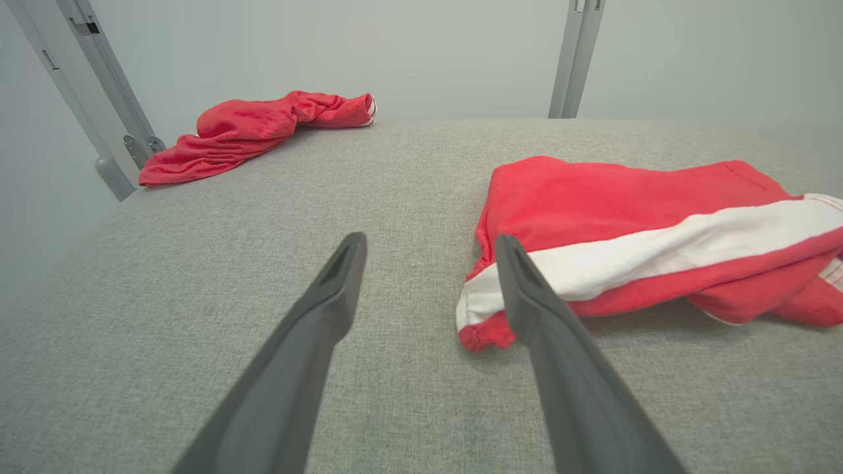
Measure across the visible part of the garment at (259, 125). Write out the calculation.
True size ≈ 26.1 cm
Opposite edges: (147, 162), (343, 98)
Size in the image = √((343 − 147)² + (162 − 98)²) = 206 px
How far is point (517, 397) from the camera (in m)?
0.159
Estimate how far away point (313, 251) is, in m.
0.236
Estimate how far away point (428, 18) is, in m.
0.624
